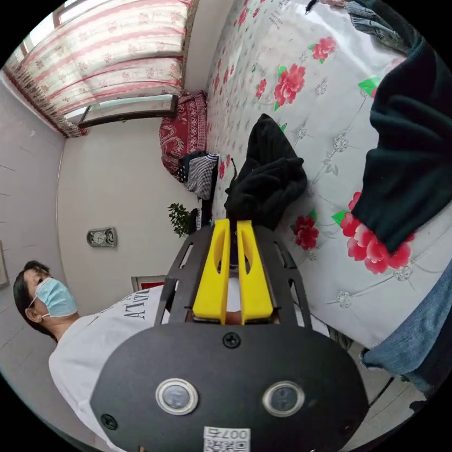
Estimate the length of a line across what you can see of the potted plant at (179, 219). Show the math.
Real size ≈ 36.5 cm
Edges: (177, 203), (182, 237)
Size in pixels = √((182 − 177)² + (237 − 203)²) = 34 px
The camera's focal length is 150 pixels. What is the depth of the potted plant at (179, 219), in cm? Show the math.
Depth = focal length × real size ÷ size in pixels = 150 × 36.5 ÷ 34 = 161.0 cm
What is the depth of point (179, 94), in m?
1.391
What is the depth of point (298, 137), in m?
0.270
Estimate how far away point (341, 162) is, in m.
0.184
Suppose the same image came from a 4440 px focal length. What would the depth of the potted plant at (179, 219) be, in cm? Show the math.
Depth = focal length × real size ÷ size in pixels = 4440 × 36.5 ÷ 34 = 4766.5 cm
